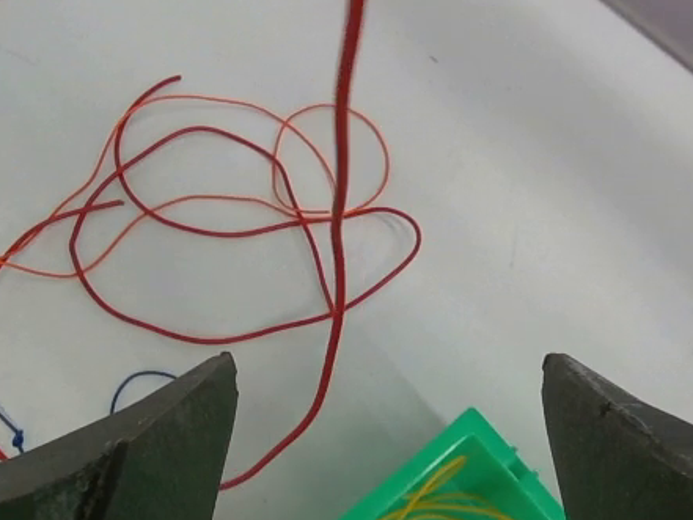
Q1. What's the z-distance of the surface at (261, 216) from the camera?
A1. 41.0 cm

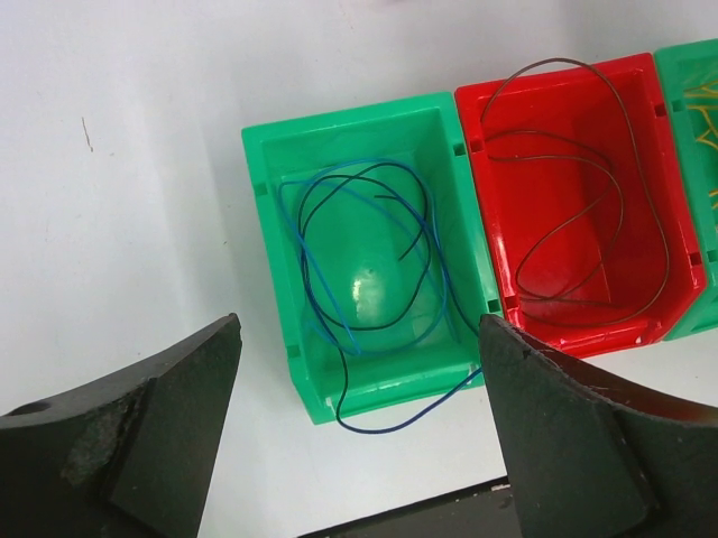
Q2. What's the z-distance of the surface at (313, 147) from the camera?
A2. 25.5 cm

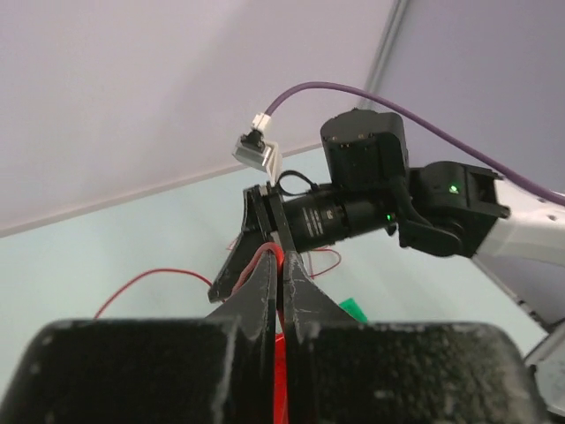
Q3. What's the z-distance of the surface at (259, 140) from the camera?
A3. 34.2 cm

